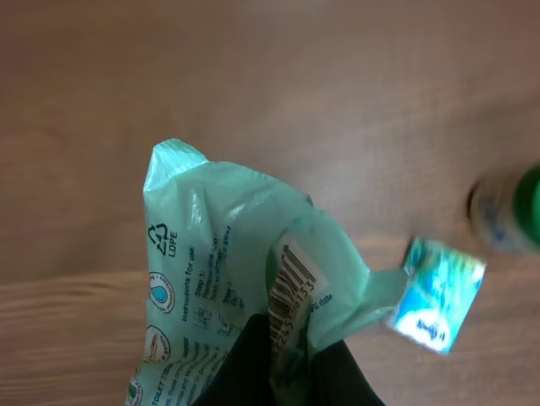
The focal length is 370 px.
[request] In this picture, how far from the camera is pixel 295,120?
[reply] 0.31 m
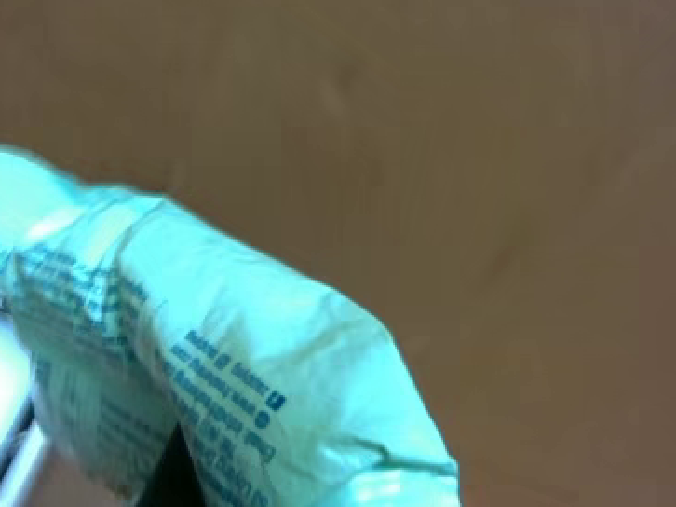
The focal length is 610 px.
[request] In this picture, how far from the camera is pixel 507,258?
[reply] 0.27 m
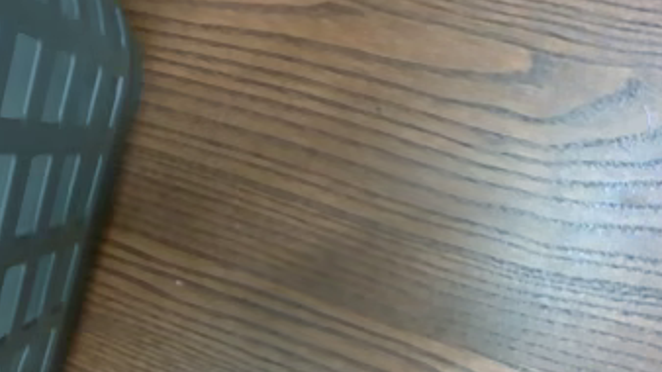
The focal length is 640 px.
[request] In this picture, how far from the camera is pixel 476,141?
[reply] 0.27 m
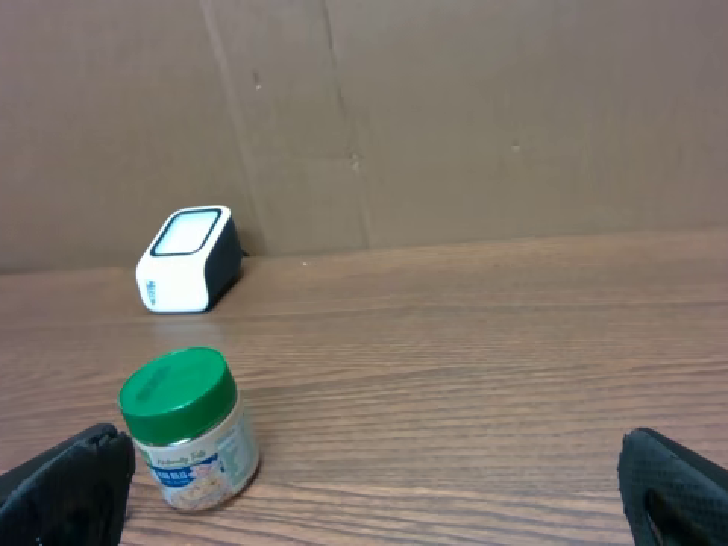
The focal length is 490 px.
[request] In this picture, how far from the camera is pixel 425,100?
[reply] 0.56 m
